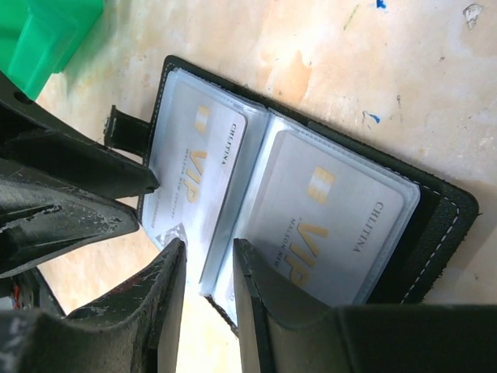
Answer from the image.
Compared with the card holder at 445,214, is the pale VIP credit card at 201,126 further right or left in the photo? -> left
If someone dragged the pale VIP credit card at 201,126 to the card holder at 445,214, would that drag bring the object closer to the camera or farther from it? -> closer
